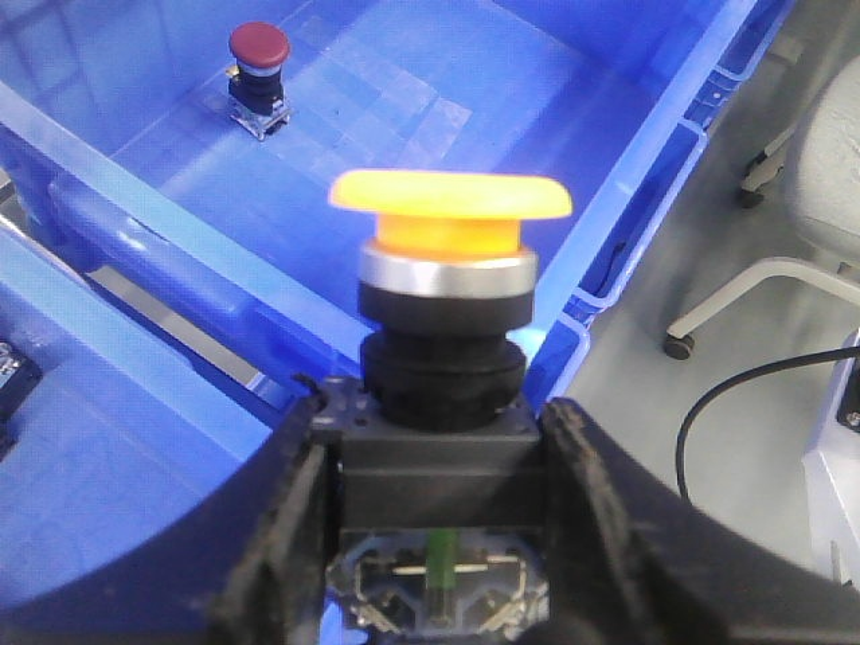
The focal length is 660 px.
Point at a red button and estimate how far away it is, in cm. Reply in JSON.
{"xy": [258, 43], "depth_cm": 43.2}
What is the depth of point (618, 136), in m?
0.562
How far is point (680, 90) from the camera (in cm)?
35.2
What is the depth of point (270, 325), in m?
0.281
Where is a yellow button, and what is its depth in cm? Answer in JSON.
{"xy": [434, 214], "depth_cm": 9.0}
